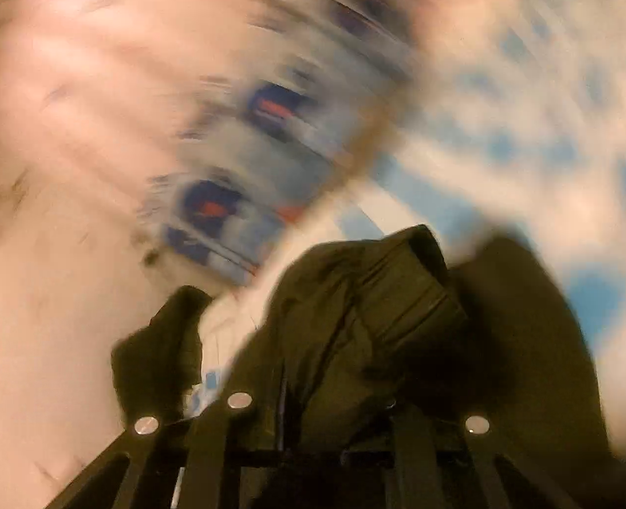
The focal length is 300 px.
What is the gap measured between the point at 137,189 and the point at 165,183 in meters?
0.113

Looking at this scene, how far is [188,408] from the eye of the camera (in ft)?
2.717

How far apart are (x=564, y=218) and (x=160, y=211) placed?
1087 mm

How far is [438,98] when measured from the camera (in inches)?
18.24

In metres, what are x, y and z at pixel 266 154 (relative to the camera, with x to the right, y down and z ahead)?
(-0.148, -0.320, 0.929)

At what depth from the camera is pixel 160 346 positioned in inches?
36.17

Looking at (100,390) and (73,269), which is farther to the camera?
(73,269)

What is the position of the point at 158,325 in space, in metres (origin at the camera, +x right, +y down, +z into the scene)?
(-0.559, 0.252, 0.985)

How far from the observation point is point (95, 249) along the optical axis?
1227mm

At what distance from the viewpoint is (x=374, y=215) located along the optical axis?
0.525 metres

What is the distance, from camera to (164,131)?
0.885m

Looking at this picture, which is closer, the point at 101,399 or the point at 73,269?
the point at 101,399

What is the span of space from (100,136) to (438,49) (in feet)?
3.809

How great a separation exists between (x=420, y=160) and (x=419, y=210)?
122 millimetres

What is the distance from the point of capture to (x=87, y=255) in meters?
1.261

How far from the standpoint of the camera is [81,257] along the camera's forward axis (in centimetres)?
124.1

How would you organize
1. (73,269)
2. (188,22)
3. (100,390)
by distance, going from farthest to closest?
1. (73,269)
2. (100,390)
3. (188,22)

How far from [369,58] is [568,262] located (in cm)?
86.5

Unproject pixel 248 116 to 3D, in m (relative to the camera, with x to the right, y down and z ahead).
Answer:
(-0.196, -0.420, 0.847)

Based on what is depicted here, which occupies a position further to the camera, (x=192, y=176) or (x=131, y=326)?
(x=131, y=326)

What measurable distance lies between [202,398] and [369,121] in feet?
2.780

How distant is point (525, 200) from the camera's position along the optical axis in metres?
0.238

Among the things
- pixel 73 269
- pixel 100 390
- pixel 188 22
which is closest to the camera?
pixel 188 22
